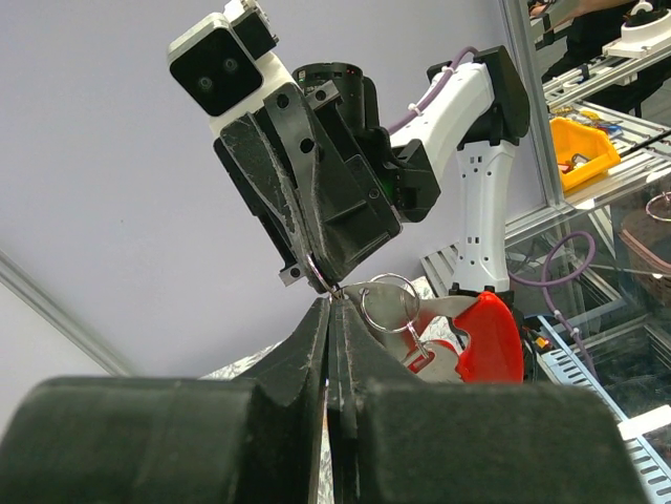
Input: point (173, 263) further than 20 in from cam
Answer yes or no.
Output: Yes.
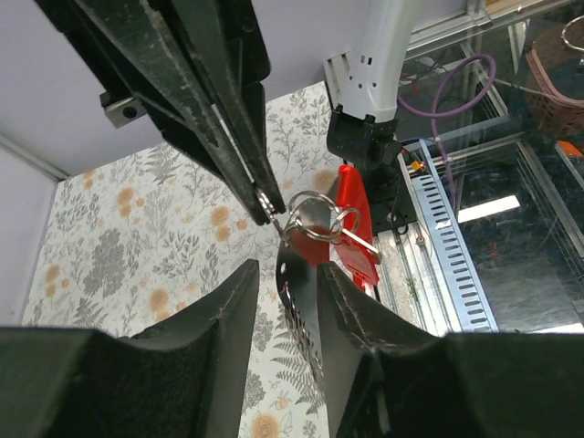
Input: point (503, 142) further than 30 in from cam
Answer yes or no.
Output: No.
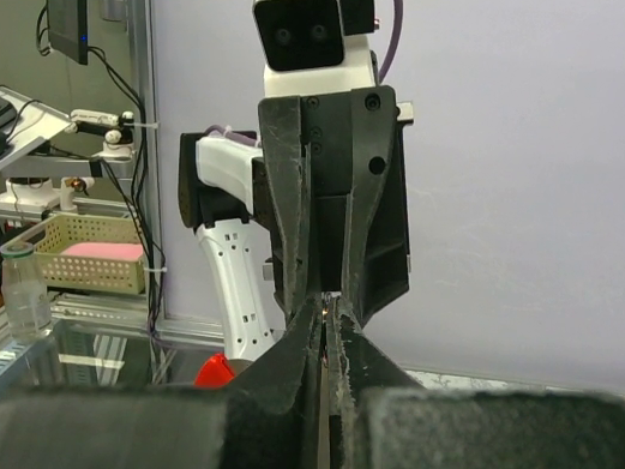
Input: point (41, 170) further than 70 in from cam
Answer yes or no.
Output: No.
